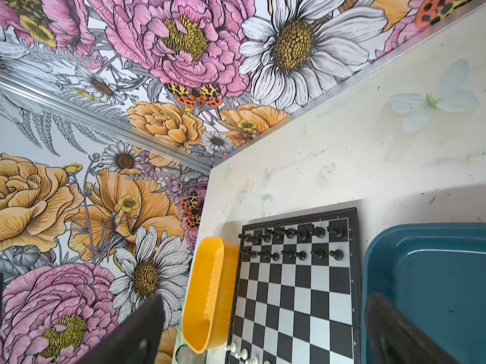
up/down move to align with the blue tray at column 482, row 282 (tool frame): 10.2 cm down
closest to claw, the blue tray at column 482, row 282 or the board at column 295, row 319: the blue tray
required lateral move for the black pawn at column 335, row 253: right
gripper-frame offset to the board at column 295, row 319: 5.6 cm right, 27.3 cm down and 17.0 cm forward
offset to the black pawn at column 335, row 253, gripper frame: 11.5 cm right, 15.6 cm down and 19.4 cm forward
